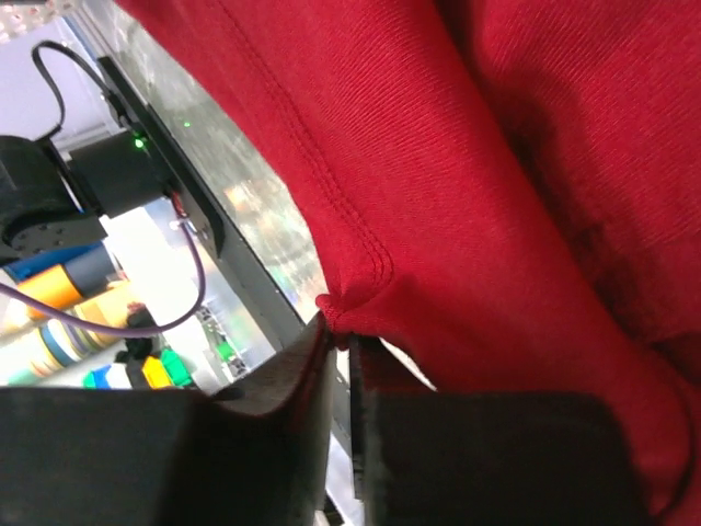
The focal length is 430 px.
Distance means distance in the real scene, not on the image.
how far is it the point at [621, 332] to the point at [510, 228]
Straight-line distance, the point at [621, 332] to the point at [510, 228]: 3 centimetres.
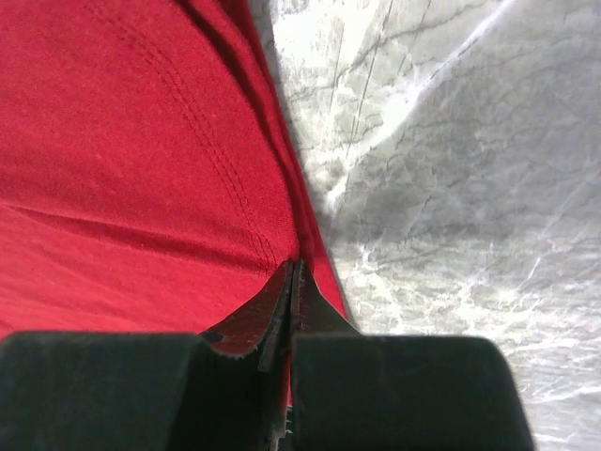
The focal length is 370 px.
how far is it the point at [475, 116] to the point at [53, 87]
Straight-line distance, the point at [475, 116] to the point at [53, 87]: 14 centimetres.
